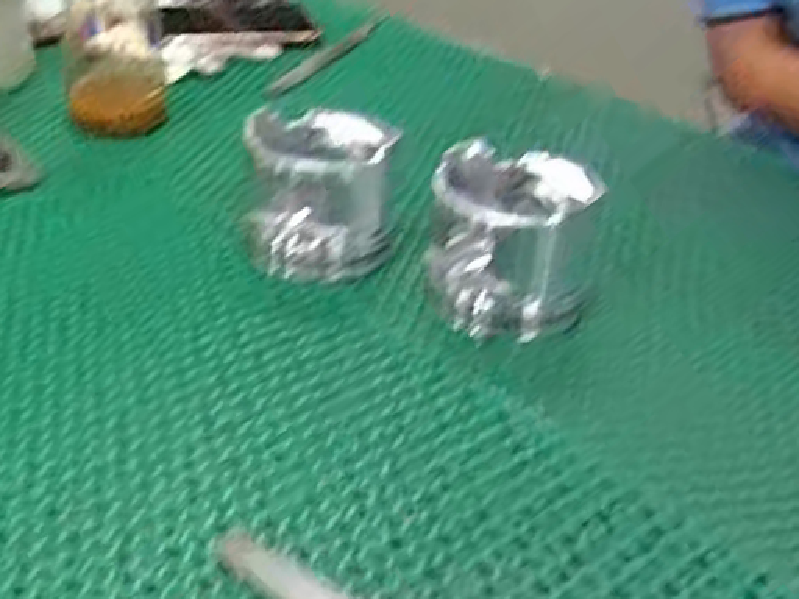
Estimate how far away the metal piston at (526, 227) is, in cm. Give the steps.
Edge pixels: (480, 136), (480, 340)
True span ~ 11.8 cm
Span in pixels = 340 - 136 = 204 px
Focal length ~ 980 px
Depth = focal length * true span / span in pixels = 980 * 11.8 / 204 = 56.7 cm
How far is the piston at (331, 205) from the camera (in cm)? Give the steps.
Edge pixels: (321, 108), (322, 283)
True span ~ 11.0 cm
Span in pixels = sqrt((322 - 321)**2 + (283 - 108)**2) = 175 px
Depth = focal length * true span / span in pixels = 980 * 11.0 / 175 = 61.6 cm
